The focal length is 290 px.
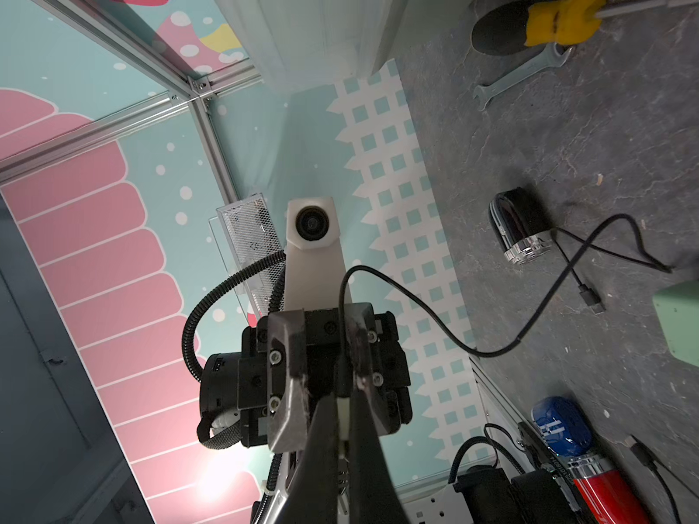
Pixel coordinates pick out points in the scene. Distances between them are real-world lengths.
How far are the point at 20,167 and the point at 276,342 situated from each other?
2.873 ft

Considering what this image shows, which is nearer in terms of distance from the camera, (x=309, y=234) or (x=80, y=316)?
(x=309, y=234)

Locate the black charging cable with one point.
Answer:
(340, 309)

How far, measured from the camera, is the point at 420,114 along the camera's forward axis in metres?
0.526

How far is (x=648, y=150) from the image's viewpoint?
0.180m

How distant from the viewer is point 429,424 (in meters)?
0.770

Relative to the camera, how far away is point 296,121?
649mm

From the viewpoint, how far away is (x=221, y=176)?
63.5 centimetres

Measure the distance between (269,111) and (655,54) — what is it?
631 mm

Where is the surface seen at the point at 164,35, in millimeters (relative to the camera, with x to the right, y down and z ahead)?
(-305, -348, 462)

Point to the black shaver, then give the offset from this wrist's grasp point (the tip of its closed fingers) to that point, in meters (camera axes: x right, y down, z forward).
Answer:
[514,227], offset (0.164, -0.080, 0.196)

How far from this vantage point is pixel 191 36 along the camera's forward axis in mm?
487

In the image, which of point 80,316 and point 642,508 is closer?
point 642,508

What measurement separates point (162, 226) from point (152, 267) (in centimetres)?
9.8

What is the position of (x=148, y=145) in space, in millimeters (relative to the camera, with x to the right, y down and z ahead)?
(-460, -249, 646)

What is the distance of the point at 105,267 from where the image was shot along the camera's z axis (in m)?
0.694

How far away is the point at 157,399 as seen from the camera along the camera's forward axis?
2.473 ft

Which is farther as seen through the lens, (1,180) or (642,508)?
(1,180)

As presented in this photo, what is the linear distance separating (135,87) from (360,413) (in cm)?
73.4
